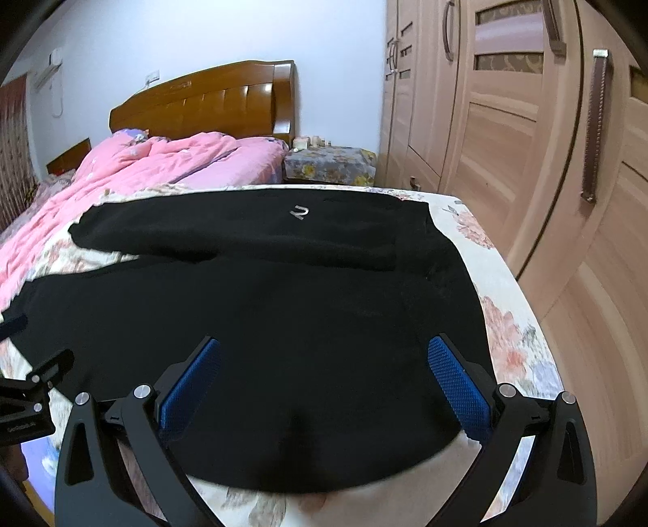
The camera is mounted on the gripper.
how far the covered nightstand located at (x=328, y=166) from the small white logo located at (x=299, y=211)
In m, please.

1.074

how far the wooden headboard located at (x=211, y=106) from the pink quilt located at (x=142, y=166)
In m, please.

0.713

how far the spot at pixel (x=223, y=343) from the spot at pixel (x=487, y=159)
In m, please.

0.493

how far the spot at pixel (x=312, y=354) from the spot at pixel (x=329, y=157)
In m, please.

1.374

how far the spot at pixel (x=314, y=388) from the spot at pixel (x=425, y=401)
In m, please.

0.085

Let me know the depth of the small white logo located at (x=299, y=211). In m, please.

0.368

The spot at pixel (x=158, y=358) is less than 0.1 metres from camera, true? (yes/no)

no

